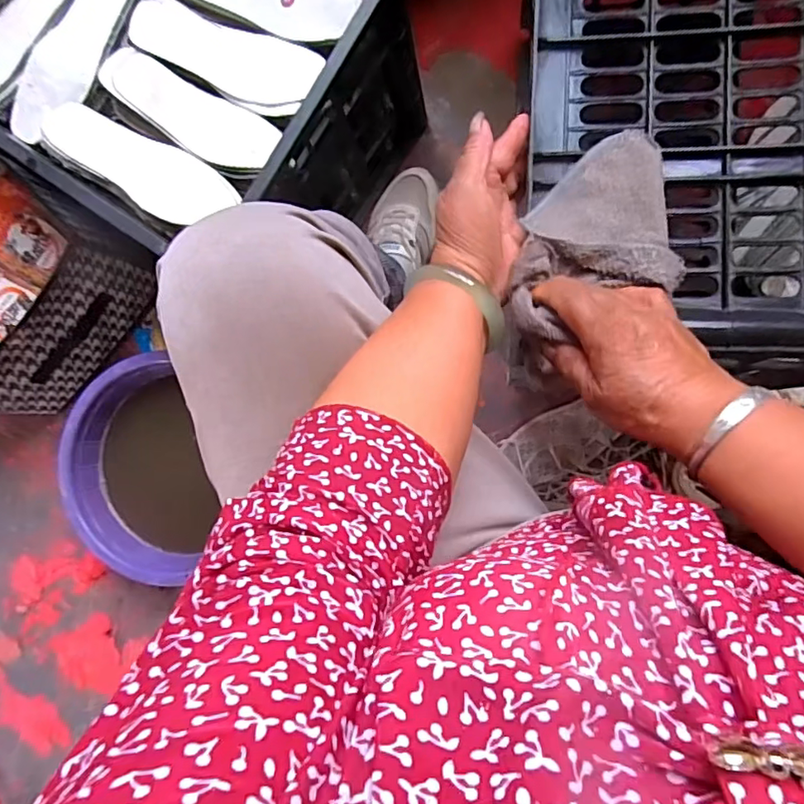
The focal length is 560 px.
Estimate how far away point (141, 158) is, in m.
0.545
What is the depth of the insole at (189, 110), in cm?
55.8
